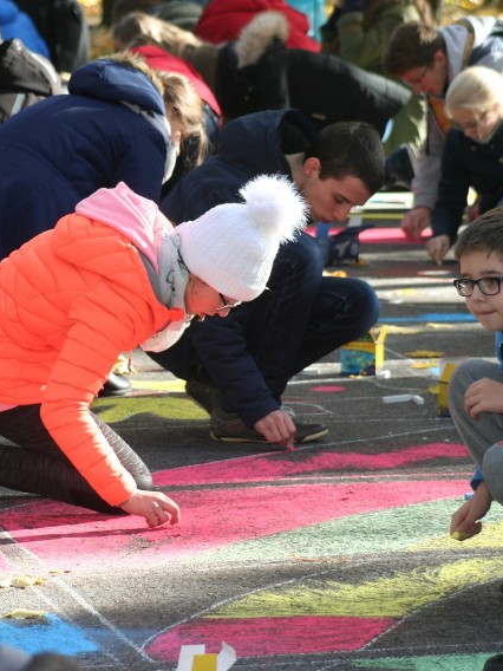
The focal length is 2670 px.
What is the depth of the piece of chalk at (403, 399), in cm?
1032.3
